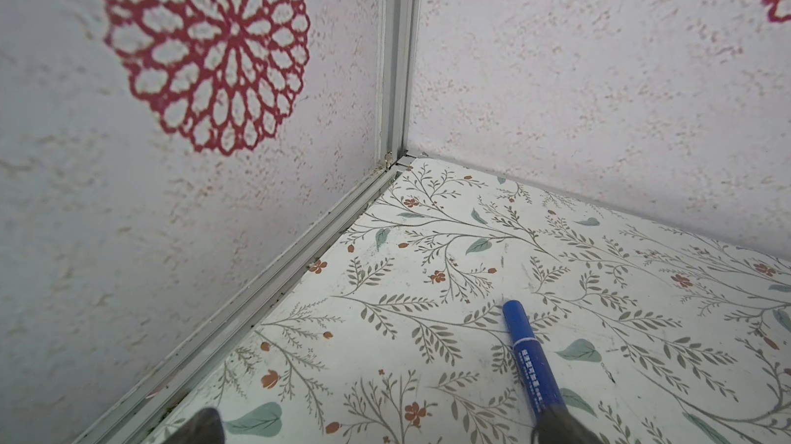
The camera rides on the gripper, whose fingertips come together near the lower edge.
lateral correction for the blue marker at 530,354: Right.
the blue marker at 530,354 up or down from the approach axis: Down.
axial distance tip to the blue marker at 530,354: 10.0 centimeters.
